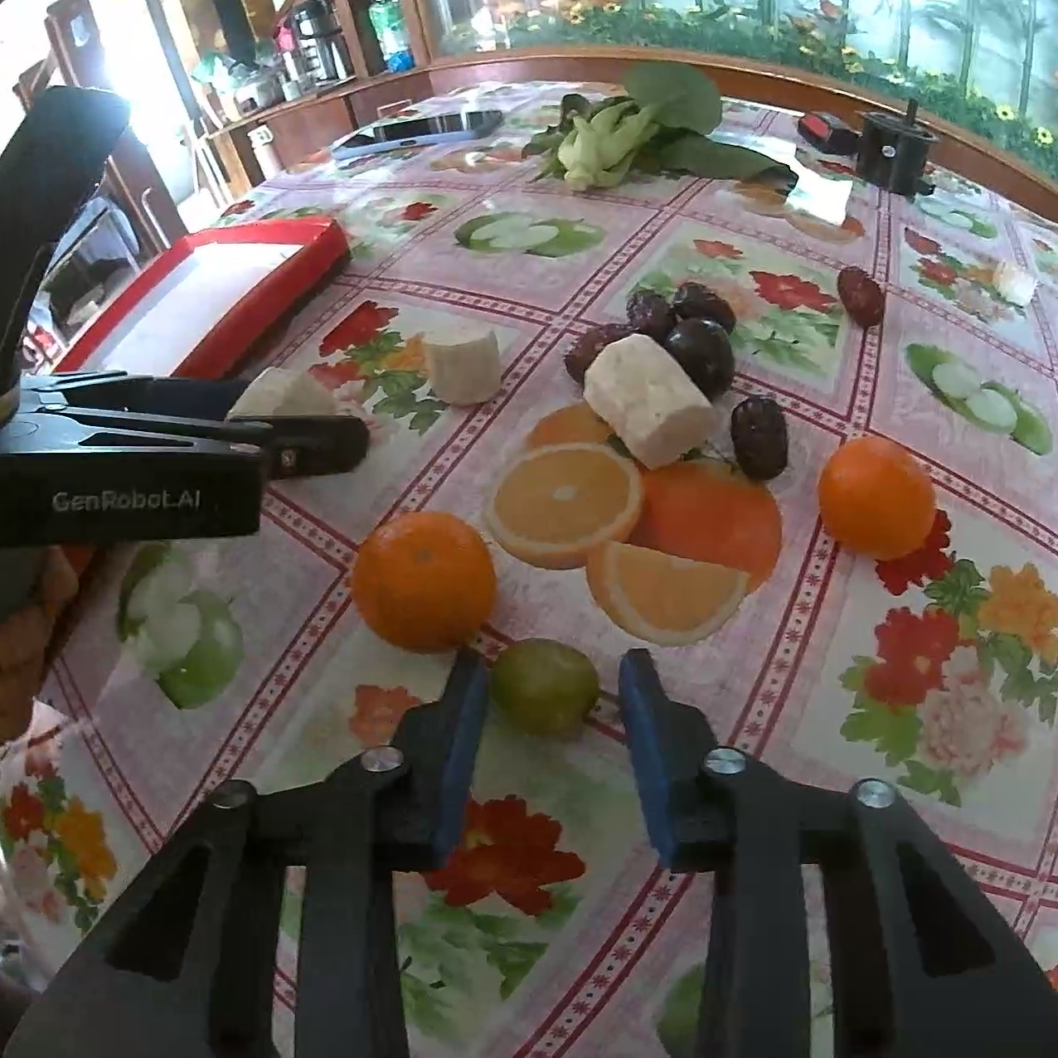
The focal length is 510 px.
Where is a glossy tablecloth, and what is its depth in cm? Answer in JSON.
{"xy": [717, 228], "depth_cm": 22.6}
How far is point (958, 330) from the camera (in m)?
0.18
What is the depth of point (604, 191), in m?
0.26
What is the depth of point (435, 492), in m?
0.16
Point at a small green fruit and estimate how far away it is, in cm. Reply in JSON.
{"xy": [542, 686], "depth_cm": 11.2}
